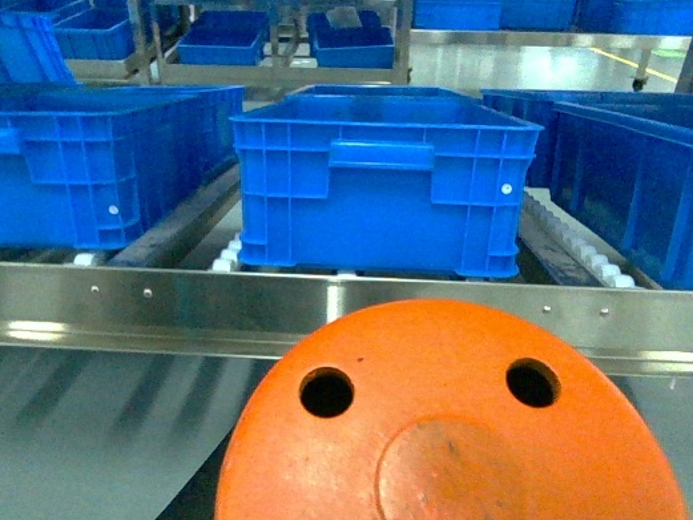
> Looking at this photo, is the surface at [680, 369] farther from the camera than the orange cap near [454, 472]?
Yes.
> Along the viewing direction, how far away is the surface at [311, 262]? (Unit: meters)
The surface at [311, 262] sits about 0.604 m away.
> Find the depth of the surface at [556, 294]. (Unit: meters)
It's 0.544 m away.
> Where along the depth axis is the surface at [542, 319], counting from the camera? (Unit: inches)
Its depth is about 21.8 in.
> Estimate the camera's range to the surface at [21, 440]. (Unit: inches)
Roughly 32.1 in from the viewpoint.
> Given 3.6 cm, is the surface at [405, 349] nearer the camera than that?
No.
